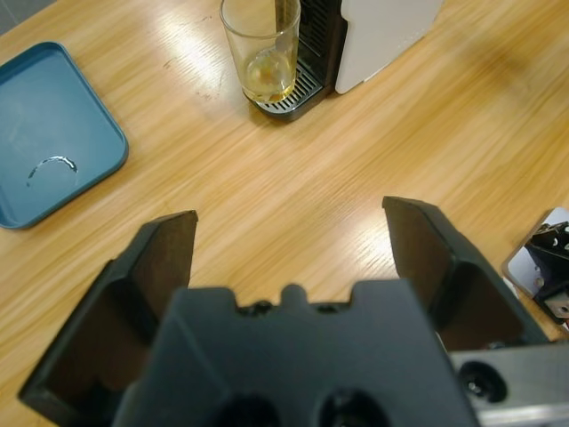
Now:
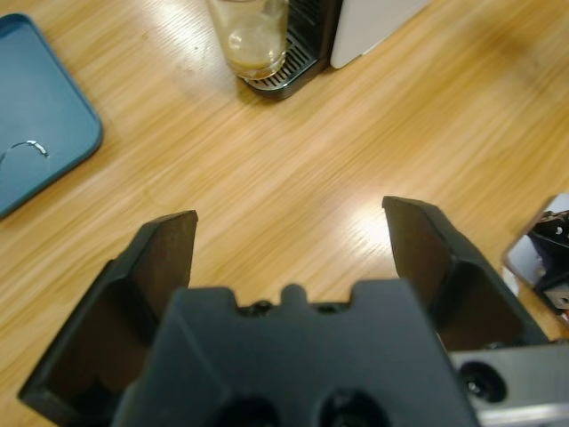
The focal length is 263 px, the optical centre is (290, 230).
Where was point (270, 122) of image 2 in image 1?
[280, 141]
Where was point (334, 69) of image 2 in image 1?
[338, 95]
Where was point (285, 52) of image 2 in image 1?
[295, 80]
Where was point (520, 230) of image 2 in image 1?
[518, 242]
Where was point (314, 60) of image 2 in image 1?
[320, 86]
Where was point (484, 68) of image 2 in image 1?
[479, 91]
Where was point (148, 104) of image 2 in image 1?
[169, 125]
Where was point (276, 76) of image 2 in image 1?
[285, 101]
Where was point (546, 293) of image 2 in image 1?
[546, 302]
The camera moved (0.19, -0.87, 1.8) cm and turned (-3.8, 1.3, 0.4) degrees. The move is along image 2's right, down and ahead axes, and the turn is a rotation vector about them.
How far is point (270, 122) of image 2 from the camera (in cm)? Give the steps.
Same point in image 1: (280, 141)
Lens distortion: small
Without the rotation = (280, 141) rotated by (3.8, -1.3, -0.4) degrees = (273, 121)
Disparity in x = 273 - 270 = 3 px, too small to triangulate
Estimated depth ≈ 29.6 cm
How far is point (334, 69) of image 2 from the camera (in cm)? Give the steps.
Same point in image 1: (338, 95)
Lens distortion: small
Without the rotation = (338, 95) rotated by (3.8, -1.3, -0.4) degrees = (333, 72)
Disparity in y = 72 - 69 = 3 px, too small to triangulate
Estimated depth ≈ 31.1 cm
